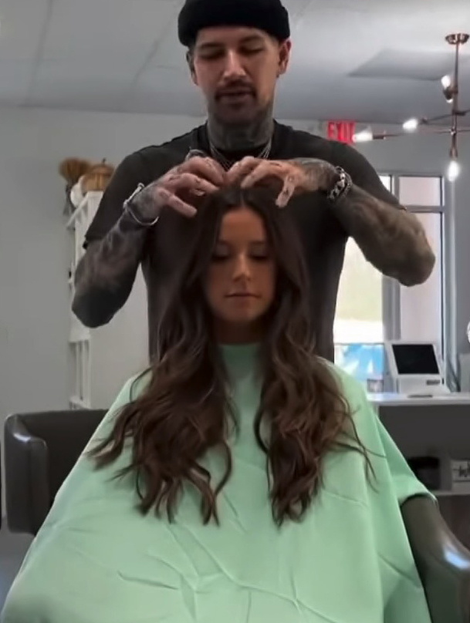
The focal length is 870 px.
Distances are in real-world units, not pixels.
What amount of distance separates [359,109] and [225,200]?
420cm

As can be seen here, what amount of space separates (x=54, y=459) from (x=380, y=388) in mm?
3320

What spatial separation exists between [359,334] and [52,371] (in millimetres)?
1968

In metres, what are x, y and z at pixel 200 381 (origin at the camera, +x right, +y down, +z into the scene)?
(-0.05, 0.11, 1.32)

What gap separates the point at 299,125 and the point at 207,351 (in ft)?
14.3

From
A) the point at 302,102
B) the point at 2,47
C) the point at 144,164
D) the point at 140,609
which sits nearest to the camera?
the point at 140,609

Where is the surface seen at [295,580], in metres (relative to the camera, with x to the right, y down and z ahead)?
(0.08, 0.35, 1.12)

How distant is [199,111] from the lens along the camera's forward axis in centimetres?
527

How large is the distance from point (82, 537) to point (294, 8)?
297 centimetres

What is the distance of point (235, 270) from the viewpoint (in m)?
1.28

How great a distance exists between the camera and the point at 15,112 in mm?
5141

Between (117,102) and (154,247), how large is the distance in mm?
3846

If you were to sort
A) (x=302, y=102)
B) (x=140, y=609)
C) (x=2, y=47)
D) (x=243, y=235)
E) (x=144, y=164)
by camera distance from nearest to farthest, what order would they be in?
(x=140, y=609) < (x=243, y=235) < (x=144, y=164) < (x=2, y=47) < (x=302, y=102)

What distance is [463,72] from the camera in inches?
180

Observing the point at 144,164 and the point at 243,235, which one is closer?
the point at 243,235

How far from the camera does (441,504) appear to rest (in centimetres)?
436

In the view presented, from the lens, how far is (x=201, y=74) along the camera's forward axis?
4.50 feet

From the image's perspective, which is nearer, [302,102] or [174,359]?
[174,359]

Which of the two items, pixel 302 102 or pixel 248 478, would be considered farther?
pixel 302 102

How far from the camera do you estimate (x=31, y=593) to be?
109 centimetres

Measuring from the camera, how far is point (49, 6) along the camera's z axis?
361 centimetres

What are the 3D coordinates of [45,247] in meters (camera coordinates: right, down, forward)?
(-1.13, -0.38, 5.18)

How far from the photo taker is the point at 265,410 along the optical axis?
129cm
